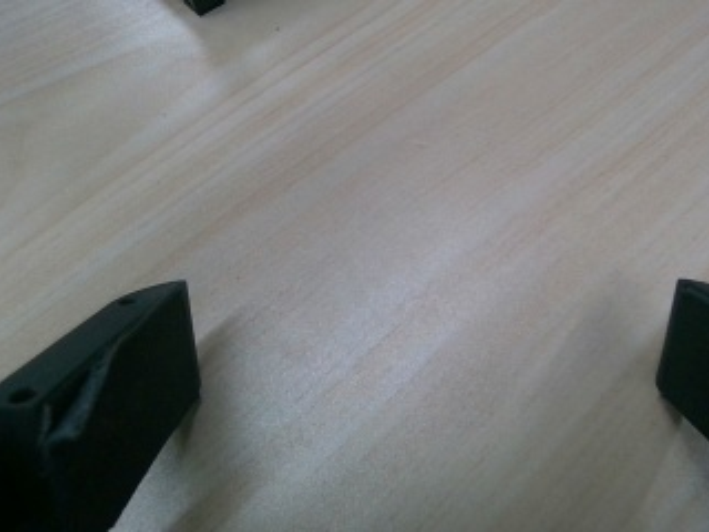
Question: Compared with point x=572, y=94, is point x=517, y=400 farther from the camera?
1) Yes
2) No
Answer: 2

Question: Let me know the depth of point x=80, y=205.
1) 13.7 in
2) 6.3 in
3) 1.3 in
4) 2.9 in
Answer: 2

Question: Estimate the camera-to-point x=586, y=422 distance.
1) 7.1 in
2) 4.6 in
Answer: 2

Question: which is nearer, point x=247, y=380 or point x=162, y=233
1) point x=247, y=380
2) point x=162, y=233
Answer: 1

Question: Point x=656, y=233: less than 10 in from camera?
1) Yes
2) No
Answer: 1

